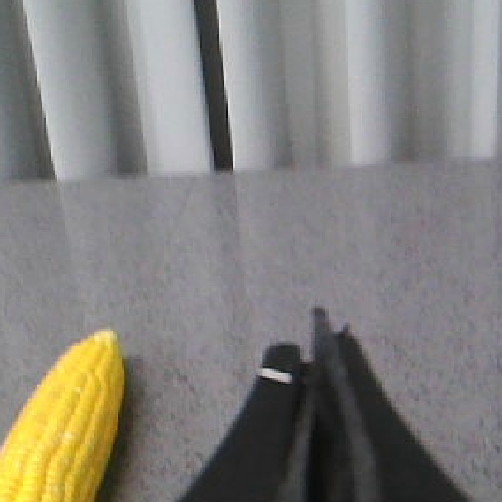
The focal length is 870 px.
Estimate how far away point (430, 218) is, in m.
0.703
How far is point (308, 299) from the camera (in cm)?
59.8
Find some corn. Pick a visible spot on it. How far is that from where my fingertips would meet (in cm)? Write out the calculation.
Where the fingertips would meet: pixel (322, 407), depth ≈ 11.7 cm
Corn: pixel (50, 467), depth ≈ 38.6 cm
Ahead = object depth − fingertip depth = 38.6 − 11.7 = 26.9 cm
Right of the fingertips ≈ -11.3 cm
Down from the fingertips ≈ 10.0 cm
Total distance = √(ahead² + right² + down²) = √(26.9² + (-11.3)² + 10.0²) = 30.8 cm
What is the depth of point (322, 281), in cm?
61.8
